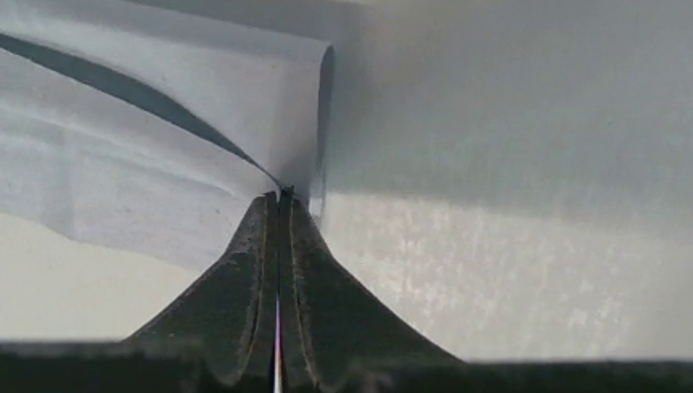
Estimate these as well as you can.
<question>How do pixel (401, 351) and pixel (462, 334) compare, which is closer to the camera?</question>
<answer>pixel (401, 351)</answer>
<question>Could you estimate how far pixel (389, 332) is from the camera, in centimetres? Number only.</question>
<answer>8.1</answer>
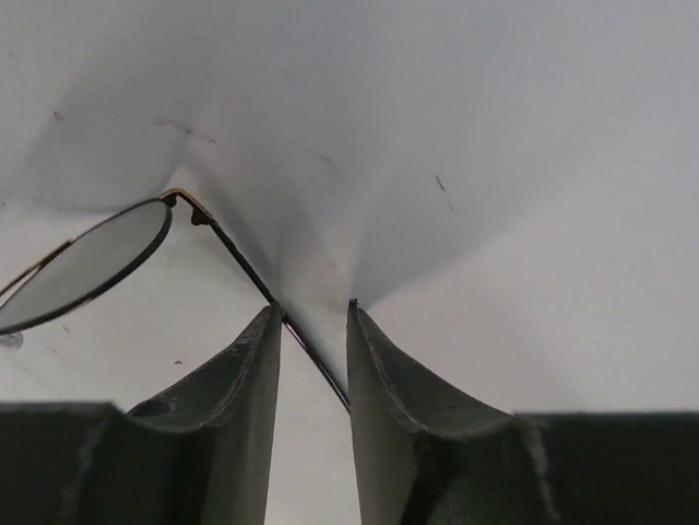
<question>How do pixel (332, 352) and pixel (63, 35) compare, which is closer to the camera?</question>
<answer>pixel (63, 35)</answer>
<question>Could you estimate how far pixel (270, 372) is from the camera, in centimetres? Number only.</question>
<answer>10.6</answer>
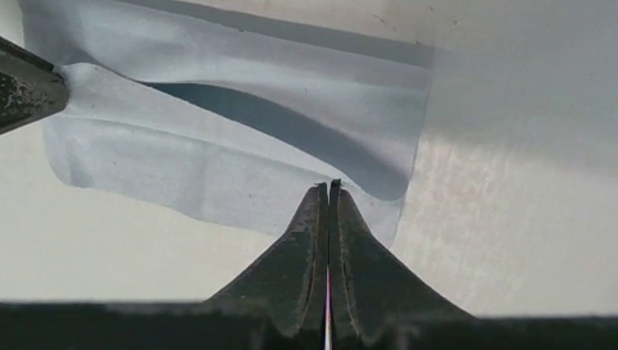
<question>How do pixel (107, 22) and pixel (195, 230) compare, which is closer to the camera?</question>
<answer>pixel (107, 22)</answer>
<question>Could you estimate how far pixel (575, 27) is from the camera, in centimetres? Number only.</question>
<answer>14.1</answer>
